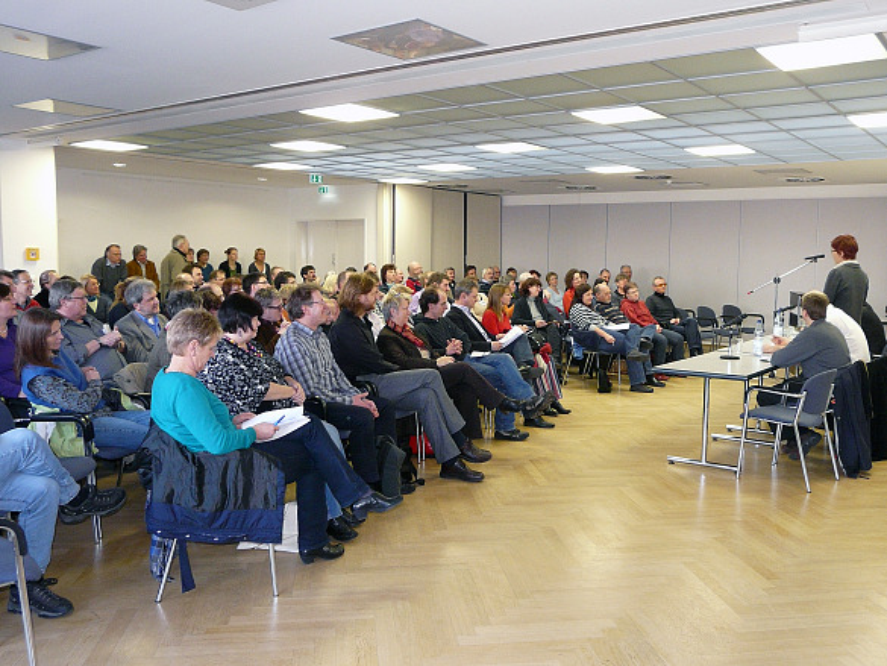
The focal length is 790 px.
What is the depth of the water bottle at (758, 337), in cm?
711.3
